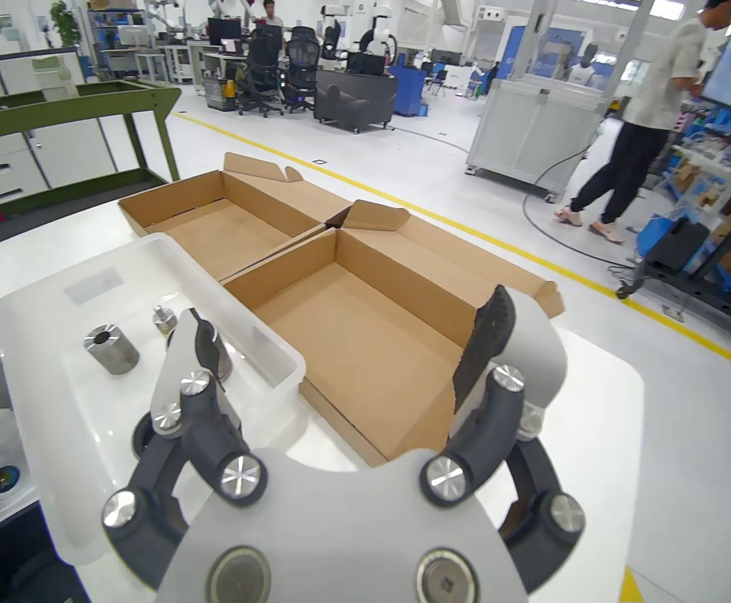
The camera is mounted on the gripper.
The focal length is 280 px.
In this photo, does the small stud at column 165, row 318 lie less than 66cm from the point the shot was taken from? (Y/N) Y
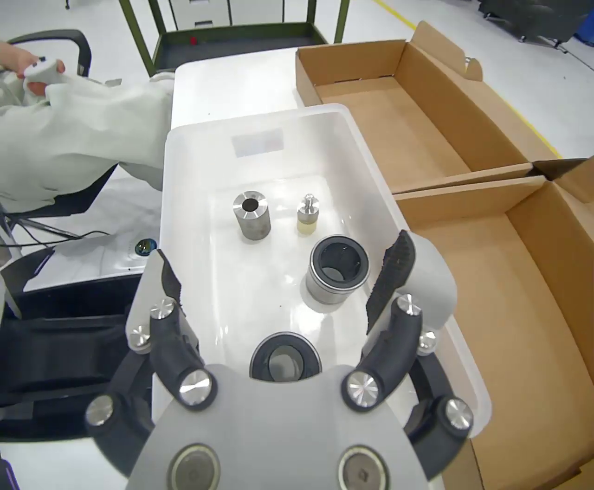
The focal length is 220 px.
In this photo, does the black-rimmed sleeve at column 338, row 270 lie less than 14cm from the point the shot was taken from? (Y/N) N
